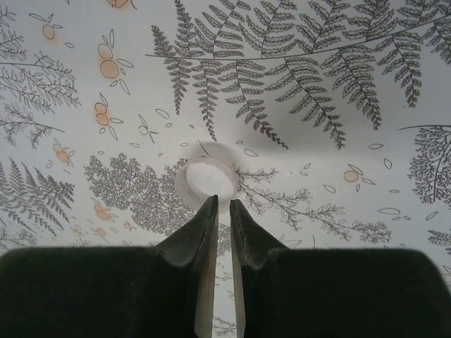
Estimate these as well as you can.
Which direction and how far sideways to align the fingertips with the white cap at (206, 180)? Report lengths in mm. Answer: left by 13 mm
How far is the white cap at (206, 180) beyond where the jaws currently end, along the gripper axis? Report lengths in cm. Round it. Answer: about 3 cm
